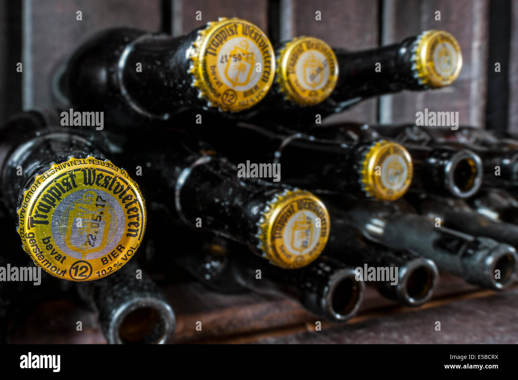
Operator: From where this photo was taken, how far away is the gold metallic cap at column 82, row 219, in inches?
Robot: 6.9
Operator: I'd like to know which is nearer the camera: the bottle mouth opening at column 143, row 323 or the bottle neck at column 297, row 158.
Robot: bottle mouth opening
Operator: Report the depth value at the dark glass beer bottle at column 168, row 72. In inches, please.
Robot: 9.1
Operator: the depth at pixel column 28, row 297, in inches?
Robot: 11.2
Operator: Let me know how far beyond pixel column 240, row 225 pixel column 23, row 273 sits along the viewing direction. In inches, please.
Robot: 1.9
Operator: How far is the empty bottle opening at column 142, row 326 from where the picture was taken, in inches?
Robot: 9.8
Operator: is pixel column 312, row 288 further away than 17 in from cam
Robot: No.
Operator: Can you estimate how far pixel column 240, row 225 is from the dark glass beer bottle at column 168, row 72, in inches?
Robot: 2.4
